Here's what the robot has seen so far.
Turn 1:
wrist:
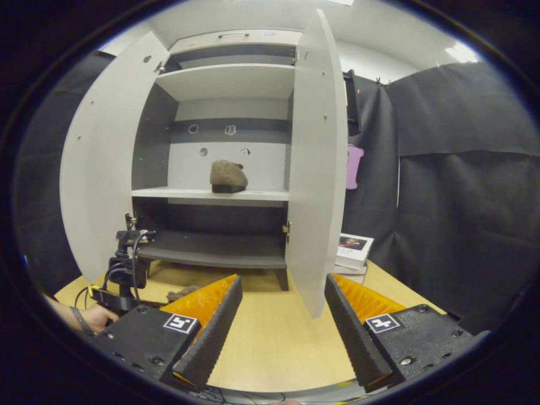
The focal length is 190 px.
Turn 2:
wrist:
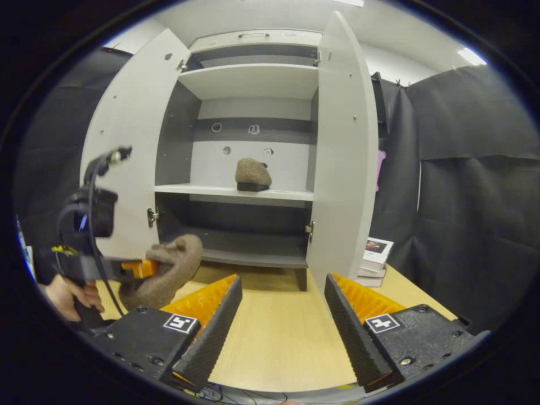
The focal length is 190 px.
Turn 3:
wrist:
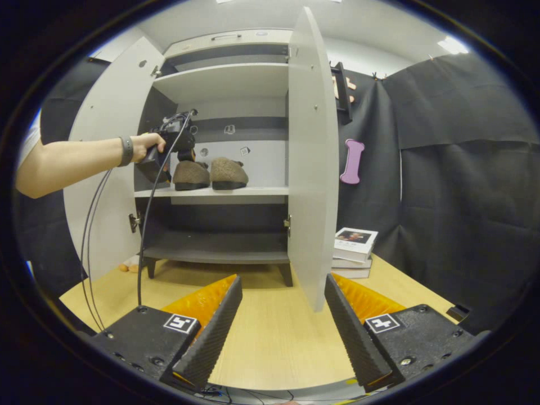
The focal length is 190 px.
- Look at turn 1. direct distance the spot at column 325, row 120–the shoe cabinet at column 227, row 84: 50.8 centimeters
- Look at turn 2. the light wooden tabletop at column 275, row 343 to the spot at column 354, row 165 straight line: 39.3 centimeters
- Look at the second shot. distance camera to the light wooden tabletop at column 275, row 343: 25.2 centimeters
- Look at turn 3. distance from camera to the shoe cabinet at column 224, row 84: 51.0 centimeters
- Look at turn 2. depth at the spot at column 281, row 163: 68.9 centimeters
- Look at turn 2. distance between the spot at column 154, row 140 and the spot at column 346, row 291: 57.6 centimeters
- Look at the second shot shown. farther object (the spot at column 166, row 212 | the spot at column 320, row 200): the spot at column 166, row 212
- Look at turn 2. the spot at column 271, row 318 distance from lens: 33.2 centimeters
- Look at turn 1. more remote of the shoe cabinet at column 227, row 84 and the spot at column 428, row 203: the spot at column 428, row 203
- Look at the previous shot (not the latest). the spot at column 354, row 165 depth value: 22.0 centimeters
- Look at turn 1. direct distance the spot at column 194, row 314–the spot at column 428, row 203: 112.0 centimeters
